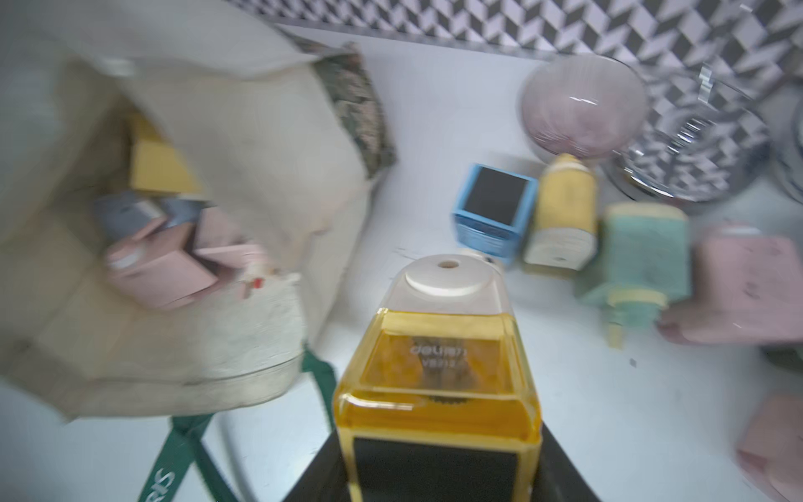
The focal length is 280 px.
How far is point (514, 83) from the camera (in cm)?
38.2
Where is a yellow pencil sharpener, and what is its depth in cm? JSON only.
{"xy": [439, 369], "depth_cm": 6.7}
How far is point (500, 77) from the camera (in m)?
0.388
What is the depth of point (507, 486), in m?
0.062
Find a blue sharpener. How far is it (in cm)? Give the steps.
Location: (495, 208)
Opposite edges: (457, 201), (529, 224)
Span in the image = sqrt((529 - 457)^2 + (224 - 201)^2) = 76 px
Actual span ≈ 5.7 cm
Distance = focal length * actual span / span in the image = 280 * 5.7 / 76 = 21.0 cm
